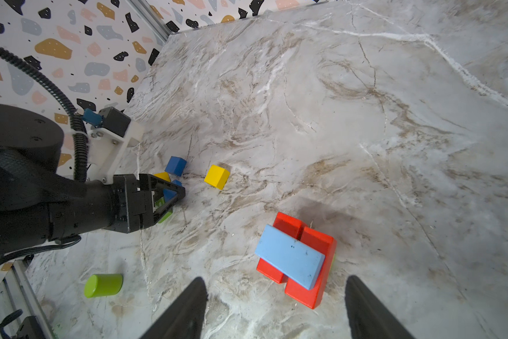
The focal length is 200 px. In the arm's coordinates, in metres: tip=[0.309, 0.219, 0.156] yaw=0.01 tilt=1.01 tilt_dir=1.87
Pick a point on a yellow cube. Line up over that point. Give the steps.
Yellow cube: at (218, 175)
Spot straight below the gripper: (317, 285)
Error right in the image ≈ -0.149 m
Error up in the image ≈ 0.143 m
Image right, in the arm's axes = (cos(yaw), sin(yaw)) = (cos(0.01), sin(0.01)) = (1.000, 0.010)
Image up, in the arm's axes = (-sin(yaw), cos(yaw)) = (-0.010, 1.000)
Move = error right · image right + error up · image up = -0.149 · (1.000, 0.010) + 0.143 · (-0.010, 1.000) = (-0.150, 0.142) m
Target = tip + move = (0.309, 0.219) + (-0.150, 0.142) = (0.159, 0.361) m
Length of the move = √((-0.150)² + 0.142²) = 0.207 m
Lined up before moving (within 0.02 m)? 0.207 ≥ 0.02, so no
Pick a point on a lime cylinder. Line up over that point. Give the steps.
Lime cylinder: at (103, 284)
Spot straight below the gripper: (317, 285)
Error right in the image ≈ -0.338 m
Error up in the image ≈ 0.001 m
Image right, in the arm's axes = (cos(yaw), sin(yaw)) = (cos(0.01), sin(0.01)) = (1.000, 0.010)
Image up, in the arm's axes = (-sin(yaw), cos(yaw)) = (-0.010, 1.000)
Move = error right · image right + error up · image up = -0.338 · (1.000, 0.010) + 0.001 · (-0.010, 1.000) = (-0.338, -0.002) m
Target = tip + move = (0.309, 0.219) + (-0.338, -0.002) = (-0.029, 0.217) m
Length of the move = √((-0.338)² + (-0.002)²) = 0.338 m
Lined up before moving (within 0.02 m)? 0.338 ≥ 0.02, so no
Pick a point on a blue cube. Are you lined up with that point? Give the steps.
Blue cube: at (177, 163)
Spot straight below the gripper: (317, 285)
Error right in the image ≈ -0.245 m
Error up in the image ≈ 0.185 m
Image right, in the arm's axes = (cos(yaw), sin(yaw)) = (cos(0.01), sin(0.01)) = (1.000, 0.010)
Image up, in the arm's axes = (-sin(yaw), cos(yaw)) = (-0.010, 1.000)
Move = error right · image right + error up · image up = -0.245 · (1.000, 0.010) + 0.185 · (-0.010, 1.000) = (-0.247, 0.183) m
Target = tip + move = (0.309, 0.219) + (-0.247, 0.183) = (0.062, 0.402) m
Length of the move = √((-0.247)² + 0.183²) = 0.307 m
Lined up (within 0.02 m)? 0.307 ≥ 0.02, so no
